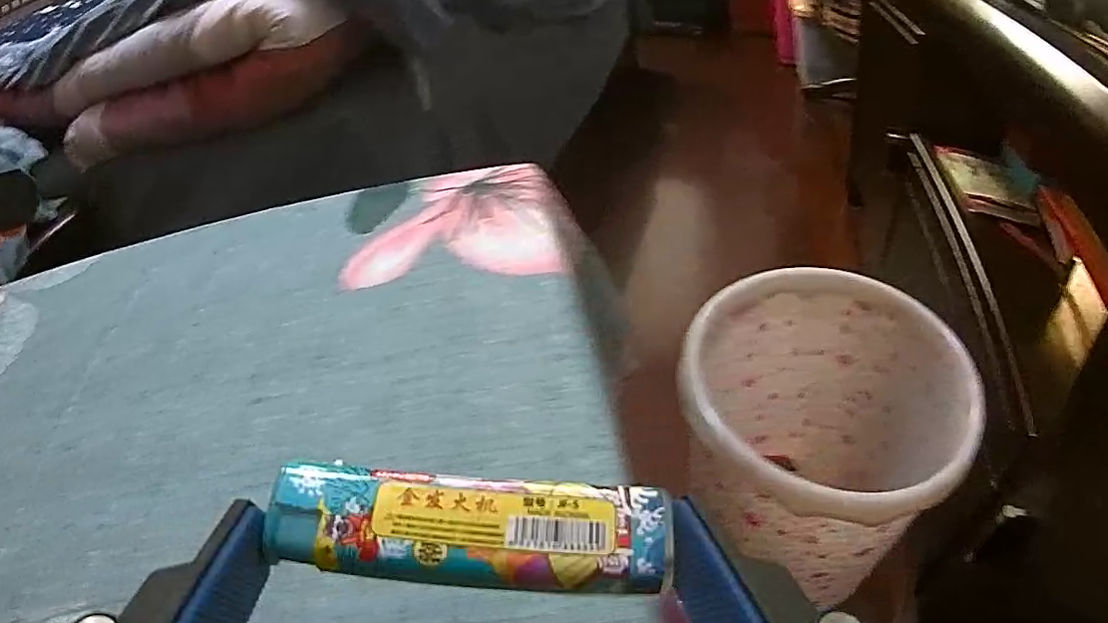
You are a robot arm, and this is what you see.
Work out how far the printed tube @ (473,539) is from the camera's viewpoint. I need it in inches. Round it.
About 4 inches from the camera.

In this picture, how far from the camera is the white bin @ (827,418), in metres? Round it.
About 0.49 metres.

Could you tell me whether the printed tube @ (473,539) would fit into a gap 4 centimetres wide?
Yes

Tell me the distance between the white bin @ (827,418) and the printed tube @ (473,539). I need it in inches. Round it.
About 20 inches apart.

